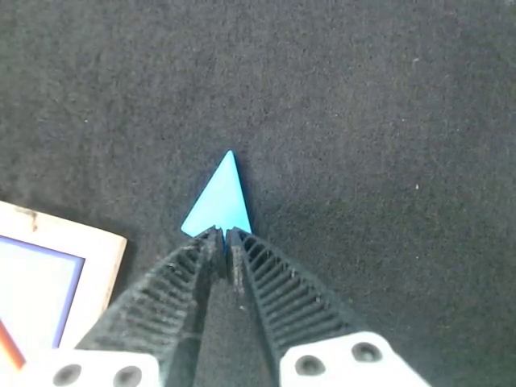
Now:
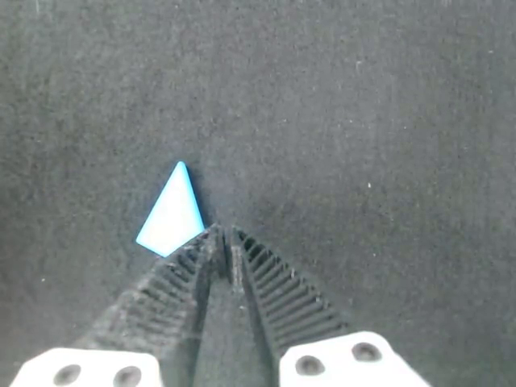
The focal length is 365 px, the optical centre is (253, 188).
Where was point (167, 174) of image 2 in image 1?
[214, 163]
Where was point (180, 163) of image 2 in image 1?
[229, 152]
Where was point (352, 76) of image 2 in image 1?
[408, 73]
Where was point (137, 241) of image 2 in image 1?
[181, 228]
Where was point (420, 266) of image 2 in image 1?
[462, 271]
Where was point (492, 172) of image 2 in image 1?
out of view
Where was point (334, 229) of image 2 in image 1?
[379, 229]
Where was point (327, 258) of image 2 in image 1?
[370, 258]
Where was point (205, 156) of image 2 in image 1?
[253, 147]
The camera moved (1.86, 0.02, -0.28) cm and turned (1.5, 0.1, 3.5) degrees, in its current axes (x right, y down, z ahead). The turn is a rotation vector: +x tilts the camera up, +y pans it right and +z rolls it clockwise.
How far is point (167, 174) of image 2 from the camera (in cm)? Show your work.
Match in image 1: (214, 163)
Lens distortion: small
Corrected for the turn = (214, 163) rotated by (-1.5, -0.1, -3.5) degrees = (212, 175)
Shift in x = 212 - 167 = 45 px
Pixels from centre = 212 - 253 = -41 px
Depth = (focal length × move right - pixels from centre × move ahead) / shift = (365 × 1.86 - (-41) × (-0.28)) / 45 = (678.9 - 11.48) / 45 = 667.42 / 45 = 14.8 cm
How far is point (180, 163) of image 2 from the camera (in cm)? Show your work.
Match in image 1: (229, 152)
Lens distortion: small
Corrected for the turn = (229, 152) rotated by (-1.5, -0.1, -3.5) degrees = (227, 163)
Shift in x = 227 - 180 = 47 px
Pixels from centre = 227 - 253 = -26 px
Depth = (focal length × move right - pixels from centre × move ahead) / shift = (365 × 1.86 - (-26) × (-0.28)) / 47 = (678.9 - 7.28) / 47 = 671.62 / 47 = 14.3 cm
